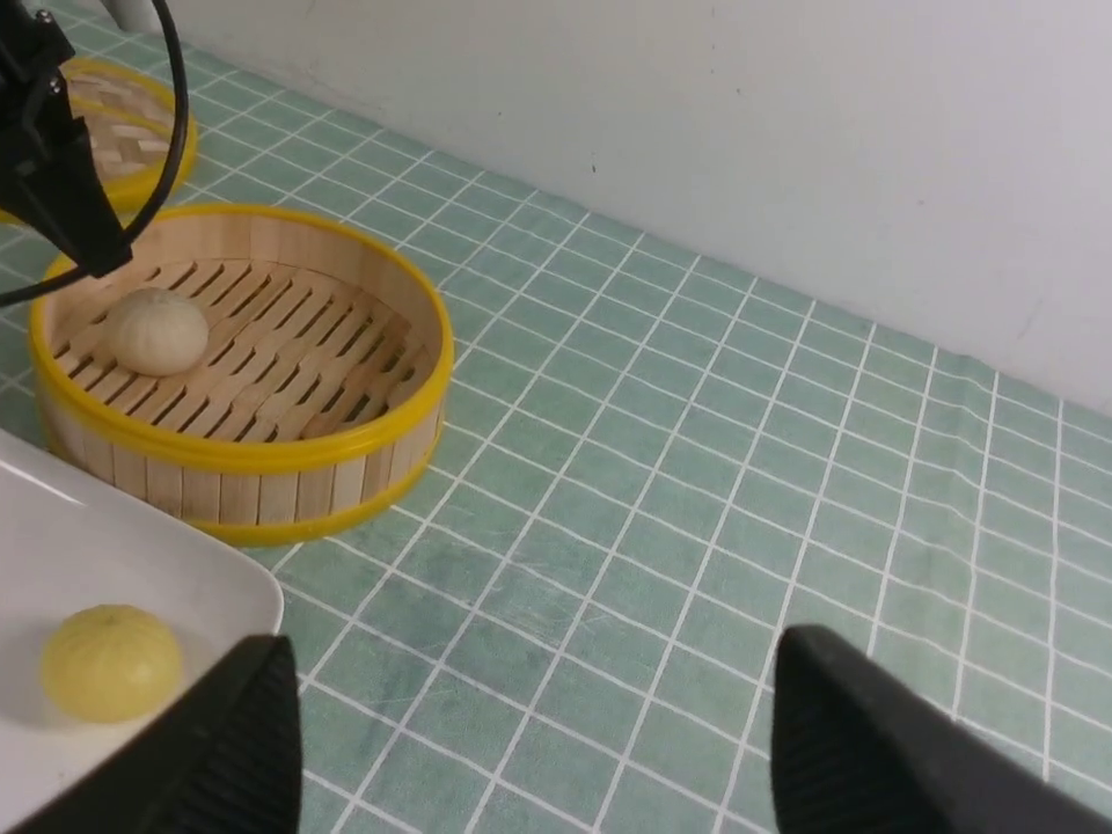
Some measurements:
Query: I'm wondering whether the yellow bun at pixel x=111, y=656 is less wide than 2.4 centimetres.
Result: No.
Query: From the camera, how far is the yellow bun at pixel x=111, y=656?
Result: 43.2 centimetres.
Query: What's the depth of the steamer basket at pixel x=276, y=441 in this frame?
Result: 51.3 centimetres.
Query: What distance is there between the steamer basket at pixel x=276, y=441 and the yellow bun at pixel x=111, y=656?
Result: 12.9 centimetres.
